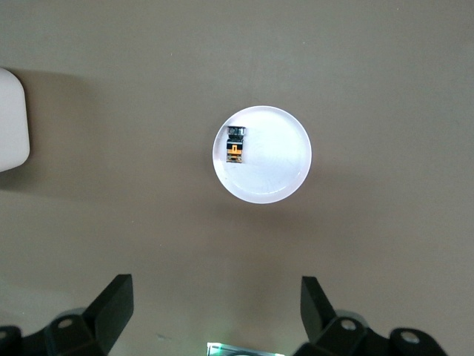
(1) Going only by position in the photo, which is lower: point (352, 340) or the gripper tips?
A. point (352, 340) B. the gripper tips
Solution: A. point (352, 340)
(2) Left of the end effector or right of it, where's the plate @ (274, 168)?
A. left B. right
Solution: B. right
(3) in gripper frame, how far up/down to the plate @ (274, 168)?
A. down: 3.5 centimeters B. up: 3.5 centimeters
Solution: B. up: 3.5 centimeters
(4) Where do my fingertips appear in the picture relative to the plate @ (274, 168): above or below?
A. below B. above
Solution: A. below
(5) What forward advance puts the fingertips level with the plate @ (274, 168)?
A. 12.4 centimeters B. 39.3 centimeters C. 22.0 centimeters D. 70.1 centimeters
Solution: B. 39.3 centimeters
